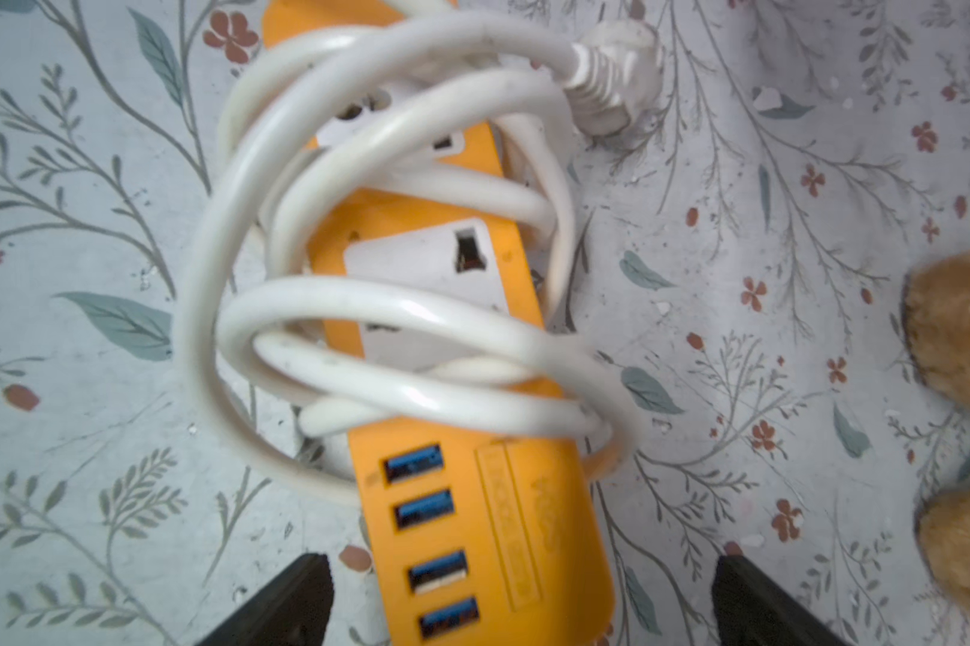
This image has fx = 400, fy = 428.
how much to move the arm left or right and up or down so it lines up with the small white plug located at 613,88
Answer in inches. right 1.1 inches, then up 4.0 inches
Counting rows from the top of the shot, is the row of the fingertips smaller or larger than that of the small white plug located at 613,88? larger
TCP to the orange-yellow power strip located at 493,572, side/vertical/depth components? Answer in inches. left 0.3 inches, then up 0.3 inches, then back 0.2 inches
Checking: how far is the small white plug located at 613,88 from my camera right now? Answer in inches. 5.0 inches
